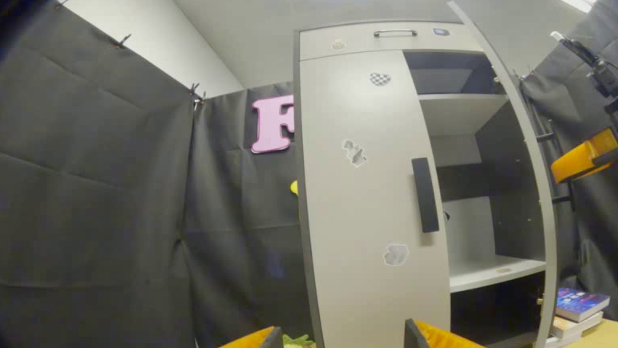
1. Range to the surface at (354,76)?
approx. 59 centimetres
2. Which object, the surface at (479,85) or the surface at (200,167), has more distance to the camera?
the surface at (200,167)
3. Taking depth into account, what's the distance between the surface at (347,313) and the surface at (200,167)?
approx. 106 centimetres
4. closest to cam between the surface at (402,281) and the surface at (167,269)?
the surface at (402,281)
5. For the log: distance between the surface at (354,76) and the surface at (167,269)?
approx. 109 centimetres
